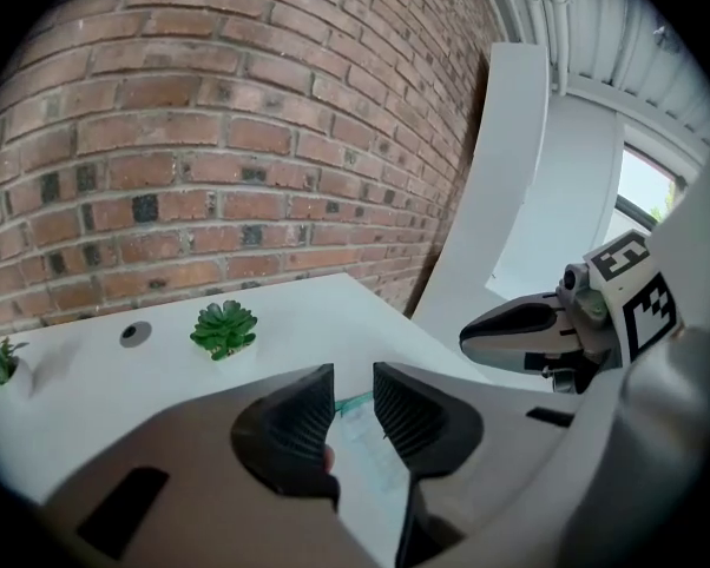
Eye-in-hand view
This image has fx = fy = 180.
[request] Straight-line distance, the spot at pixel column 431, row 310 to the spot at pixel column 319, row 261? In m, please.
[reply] 0.673 meters
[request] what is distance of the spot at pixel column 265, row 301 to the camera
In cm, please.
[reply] 32.6 centimeters
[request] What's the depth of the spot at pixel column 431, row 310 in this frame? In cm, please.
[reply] 86.9 centimeters
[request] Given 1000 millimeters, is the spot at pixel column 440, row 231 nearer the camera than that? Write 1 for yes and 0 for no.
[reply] 1
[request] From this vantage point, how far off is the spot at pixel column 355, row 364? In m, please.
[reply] 0.250 meters
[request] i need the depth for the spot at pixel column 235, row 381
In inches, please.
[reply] 7.0 inches
